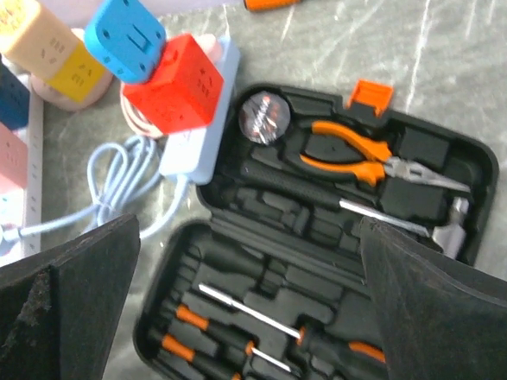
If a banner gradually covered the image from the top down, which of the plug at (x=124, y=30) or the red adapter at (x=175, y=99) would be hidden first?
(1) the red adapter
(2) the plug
2
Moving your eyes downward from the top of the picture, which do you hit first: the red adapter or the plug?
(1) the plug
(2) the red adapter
1
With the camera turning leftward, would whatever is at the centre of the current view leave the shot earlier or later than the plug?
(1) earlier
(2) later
1
